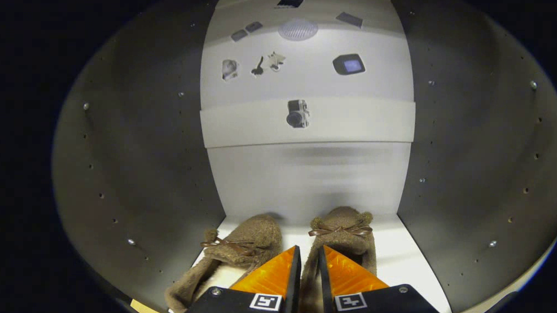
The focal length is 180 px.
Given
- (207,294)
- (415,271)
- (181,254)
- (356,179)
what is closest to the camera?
(207,294)

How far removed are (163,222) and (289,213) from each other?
21.0 cm

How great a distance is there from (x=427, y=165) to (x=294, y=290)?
23.6 centimetres

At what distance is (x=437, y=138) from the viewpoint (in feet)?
0.524

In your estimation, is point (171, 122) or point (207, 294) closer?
point (207, 294)

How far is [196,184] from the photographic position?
267 millimetres

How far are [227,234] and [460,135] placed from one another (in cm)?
37.2

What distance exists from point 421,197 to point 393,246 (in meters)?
0.097

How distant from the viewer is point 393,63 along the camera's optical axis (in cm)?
20.1

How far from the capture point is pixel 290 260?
11.2cm

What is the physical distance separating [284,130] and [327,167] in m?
0.091

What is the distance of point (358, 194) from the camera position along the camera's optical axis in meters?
0.270

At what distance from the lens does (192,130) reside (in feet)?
0.868

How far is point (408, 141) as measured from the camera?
0.226 metres

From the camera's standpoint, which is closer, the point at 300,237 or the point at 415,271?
the point at 415,271

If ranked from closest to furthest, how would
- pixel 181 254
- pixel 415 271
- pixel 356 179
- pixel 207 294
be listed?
pixel 207 294
pixel 415 271
pixel 181 254
pixel 356 179

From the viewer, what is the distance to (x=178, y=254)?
191 millimetres

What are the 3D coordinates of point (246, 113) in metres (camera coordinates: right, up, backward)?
(-0.050, 0.076, -0.267)

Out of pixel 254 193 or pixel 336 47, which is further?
pixel 254 193

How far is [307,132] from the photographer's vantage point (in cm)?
25.7

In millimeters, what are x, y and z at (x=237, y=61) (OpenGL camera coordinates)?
(-73, 175, -249)

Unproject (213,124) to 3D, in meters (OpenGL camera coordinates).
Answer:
(-0.107, 0.062, -0.280)

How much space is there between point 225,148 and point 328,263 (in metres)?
0.243
